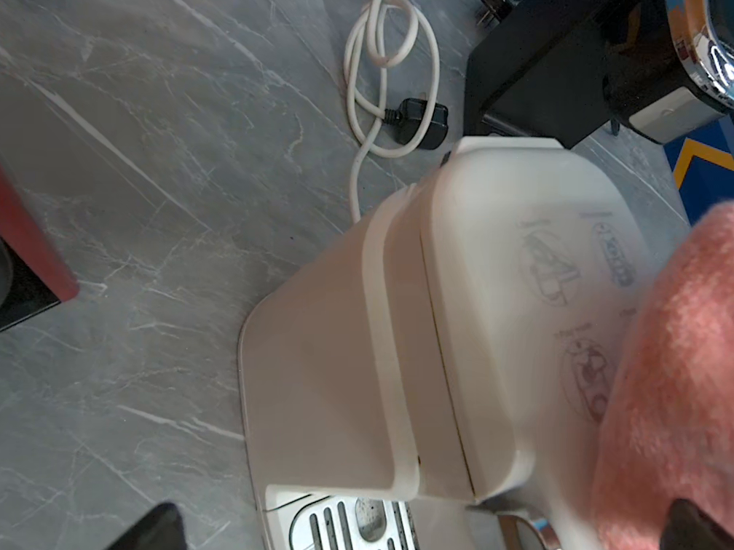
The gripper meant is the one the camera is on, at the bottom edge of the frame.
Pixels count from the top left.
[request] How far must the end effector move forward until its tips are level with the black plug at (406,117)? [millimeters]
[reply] about 361 mm
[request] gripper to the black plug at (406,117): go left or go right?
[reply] left
